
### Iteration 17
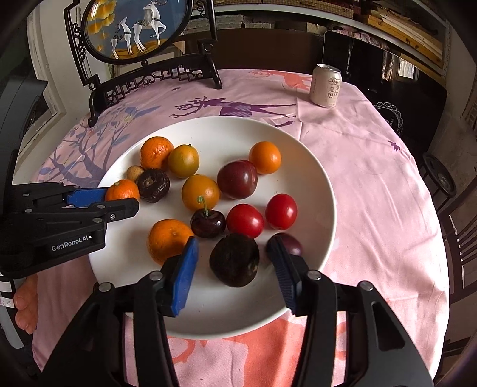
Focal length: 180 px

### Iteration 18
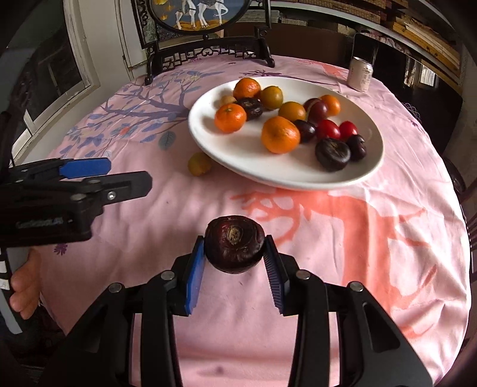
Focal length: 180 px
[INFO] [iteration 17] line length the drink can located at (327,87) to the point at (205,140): 270 mm.
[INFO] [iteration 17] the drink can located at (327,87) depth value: 289 mm.
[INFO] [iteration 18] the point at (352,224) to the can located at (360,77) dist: 420 mm.
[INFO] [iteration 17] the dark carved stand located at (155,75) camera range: 394 mm.
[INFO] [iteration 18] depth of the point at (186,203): 173 mm.
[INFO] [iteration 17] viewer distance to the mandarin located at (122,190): 152 mm.
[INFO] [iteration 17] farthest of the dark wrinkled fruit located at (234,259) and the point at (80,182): The point at (80,182).
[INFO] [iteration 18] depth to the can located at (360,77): 313 mm.
